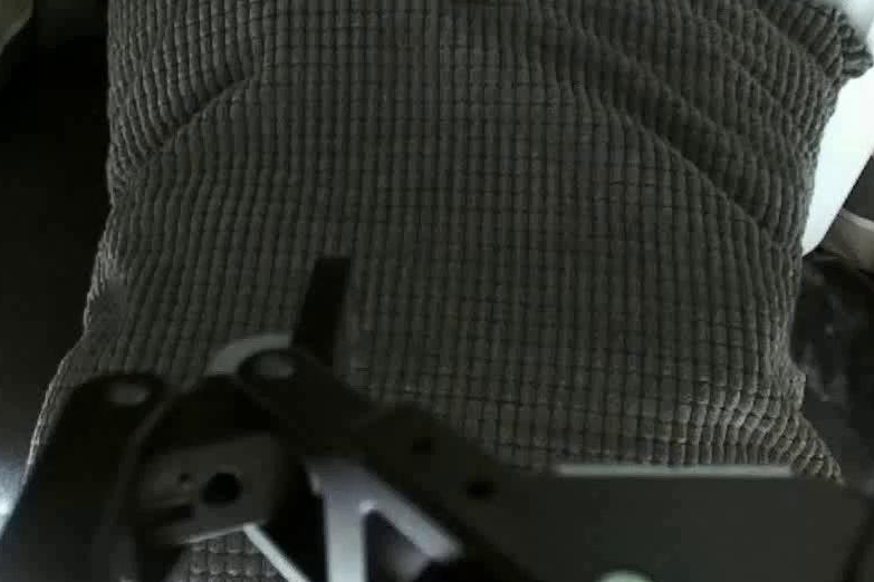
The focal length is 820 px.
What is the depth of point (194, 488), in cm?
11.3
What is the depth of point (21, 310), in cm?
69.2
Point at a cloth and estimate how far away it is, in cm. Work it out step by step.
Pixel: (505, 119)
Edge pixels: (108, 183), (804, 218)
Apparent size = sqrt((804 - 108)^2 + (218 - 183)^2) = 697 px
True size ≈ 47.5 cm
Depth = focal length * true size / apparent size = 820 * 47.5 / 697 = 55.9 cm
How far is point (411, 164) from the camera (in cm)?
51.8
